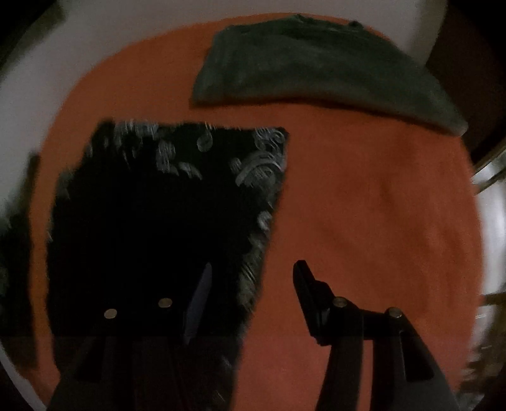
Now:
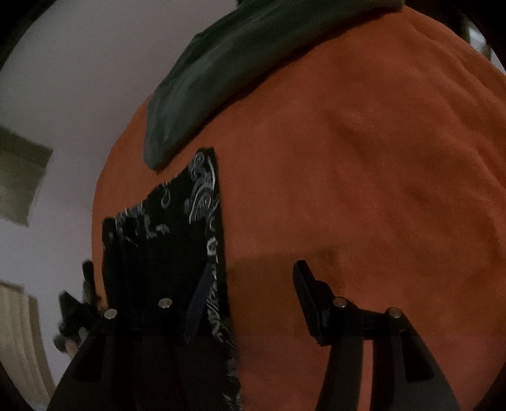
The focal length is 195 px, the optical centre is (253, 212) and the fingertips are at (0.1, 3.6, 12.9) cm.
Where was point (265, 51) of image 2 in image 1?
[366, 96]
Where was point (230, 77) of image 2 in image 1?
[332, 90]
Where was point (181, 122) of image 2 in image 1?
[263, 84]
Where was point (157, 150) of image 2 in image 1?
[218, 88]
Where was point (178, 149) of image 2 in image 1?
[233, 102]
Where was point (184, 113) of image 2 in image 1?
[271, 80]
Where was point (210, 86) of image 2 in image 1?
[312, 80]
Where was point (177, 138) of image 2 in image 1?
[246, 95]
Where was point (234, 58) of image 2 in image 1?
[342, 78]
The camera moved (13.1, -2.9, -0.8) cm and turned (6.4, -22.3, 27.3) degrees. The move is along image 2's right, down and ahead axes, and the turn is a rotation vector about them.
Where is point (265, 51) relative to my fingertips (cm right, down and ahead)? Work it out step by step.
In image 1: (366, 96)
Lens distortion: too large to triangulate
Depth ≈ 17.4 cm
Right of the camera ≈ 1.5 cm
Down from the camera ≈ -19.3 cm
From the fingertips = (right, down, depth) - fingertips = (1.5, -19.3, 17.4) - (0.1, 3.6, 12.9) = (1.4, -22.9, 4.5) cm
Would closing now pinch that exact spot? no
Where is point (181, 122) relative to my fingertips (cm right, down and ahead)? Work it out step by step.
In image 1: (263, 84)
Lens distortion: large, but it mostly cancels out here
Without the rotation = (263, 84) rotated by (-6.4, 22.3, -27.3) degrees = (282, 100)
Parallax in x = 282 - 181 = 101 px
Pixels from centre = 282 - 253 = 29 px
Depth = (focal length * move right - pixels from centre * move ahead) / parallax = (195 * 13.1 - 29 * (-0.8)) / 101 = (2554.5 - (-23.2)) / 101 = 2577.7 / 101 = 25.5 cm
Right of the camera ≈ -10.7 cm
Down from the camera ≈ -13.5 cm
From the fingertips = (right, down, depth) - fingertips = (-10.7, -13.5, 25.5) - (0.1, 3.6, 12.9) = (-10.8, -17.1, 12.6) cm
Would closing now pinch that exact spot? no
